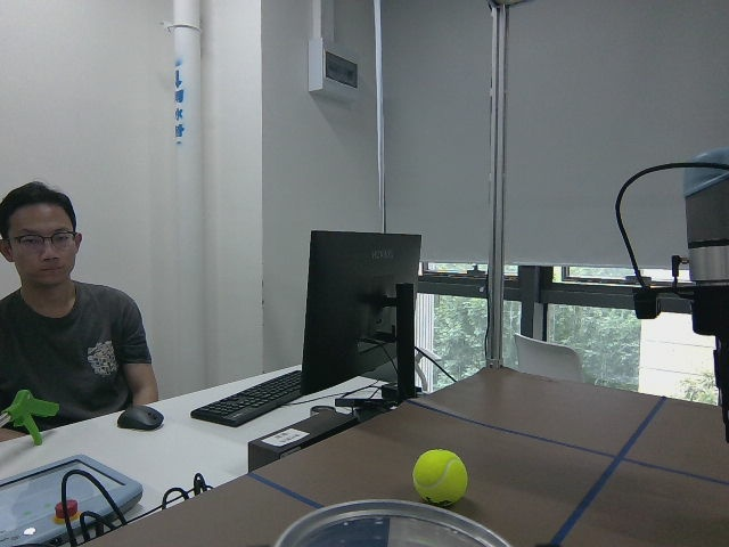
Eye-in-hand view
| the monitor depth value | 1.2 meters. |
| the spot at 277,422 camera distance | 1.2 meters. |
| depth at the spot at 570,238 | 2.5 meters. |
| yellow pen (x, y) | Yellow pen not found. |
